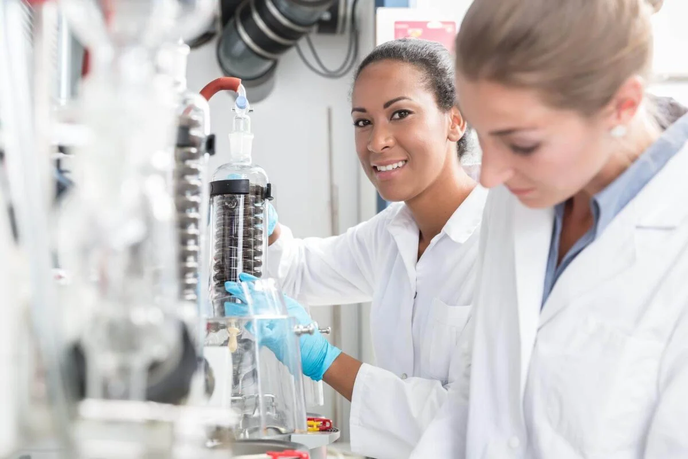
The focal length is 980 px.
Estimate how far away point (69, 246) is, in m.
0.841
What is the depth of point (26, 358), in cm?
81.6
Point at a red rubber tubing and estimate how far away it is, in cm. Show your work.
Position in the image: (221, 86)
Opposite edges: (200, 93), (241, 80)
Span in pixels = √((241 − 200)² + (93 − 80)²) = 43 px
True span ≈ 5.9 cm
Distance = focal length × true span ÷ span in pixels = 980 × 5.9 ÷ 43 = 134.5 cm
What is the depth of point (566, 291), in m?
1.222
